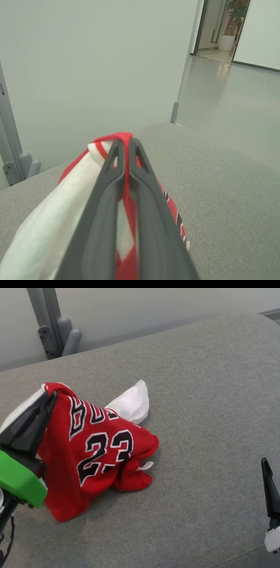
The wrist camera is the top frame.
From where this photo was taken, how far away is the spot at <278, 259>?
13.6 inches
what is distance between the spot at <181, 134> and the spot at <212, 234>
14.2 inches
The spot at <212, 234> nearer to the lens than the spot at <87, 10>?
Yes
Give me the range from the camera to the spot at <61, 55>.
23.8 inches
Depth of the spot at <181, 134> from the viewer?
26.1 inches
is the spot at <6, 98> nearer to camera compared to the spot at <128, 101>
Yes
how far apart the spot at <87, 10> and the spot at <128, 101>
17.3 inches
distance from the spot at <278, 259> to the spot at <6, 98>?
29.6 inches
